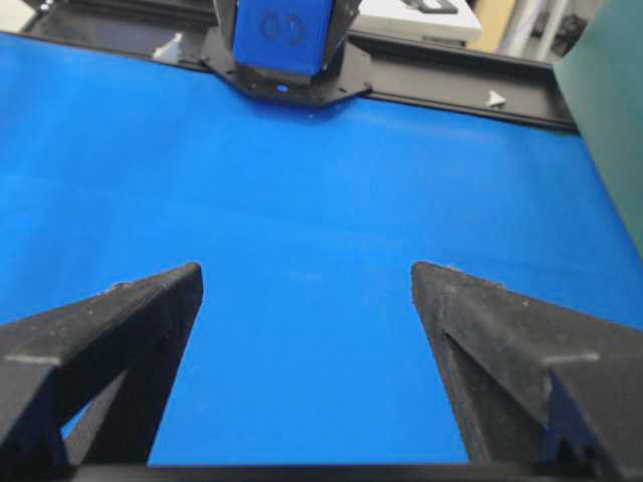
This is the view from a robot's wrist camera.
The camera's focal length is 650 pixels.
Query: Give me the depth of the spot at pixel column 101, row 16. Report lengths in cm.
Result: approximately 83.1 centimetres
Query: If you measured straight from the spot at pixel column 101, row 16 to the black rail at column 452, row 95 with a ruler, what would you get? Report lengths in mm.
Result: approximately 454 millimetres
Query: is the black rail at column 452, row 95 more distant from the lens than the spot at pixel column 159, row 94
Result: yep
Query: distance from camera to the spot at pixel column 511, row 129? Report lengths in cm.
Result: approximately 76.5 centimetres
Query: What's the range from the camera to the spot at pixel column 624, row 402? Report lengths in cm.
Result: approximately 7.9 centimetres
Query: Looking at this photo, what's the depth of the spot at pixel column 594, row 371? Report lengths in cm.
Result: approximately 8.4 centimetres
